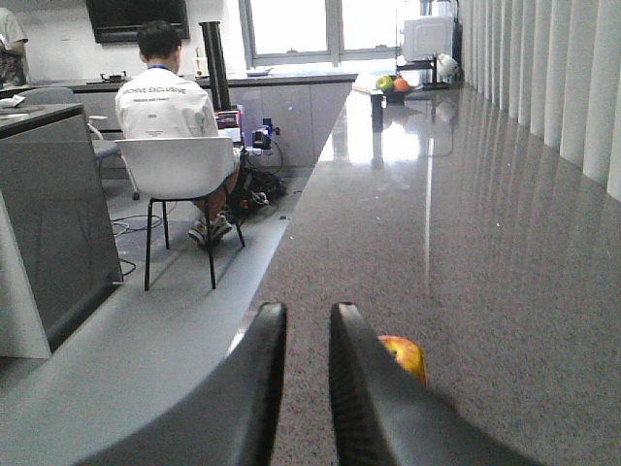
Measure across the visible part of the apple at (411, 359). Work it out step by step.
Real size ≈ 5.2 cm
Opposite edges: (393, 335), (425, 377)
Size in the image = √((425 - 393)² + (377 - 335)²) = 53 px
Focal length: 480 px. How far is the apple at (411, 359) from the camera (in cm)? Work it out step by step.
Depth = focal length · real size / size in the image = 480 · 5.2 / 53 = 47.1 cm
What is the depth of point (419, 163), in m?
1.318
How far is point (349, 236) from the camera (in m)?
0.898
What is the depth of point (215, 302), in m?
2.336
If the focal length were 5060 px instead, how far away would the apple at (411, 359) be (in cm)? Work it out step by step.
Depth = focal length · real size / size in the image = 5060 · 5.2 / 53 = 496.5 cm
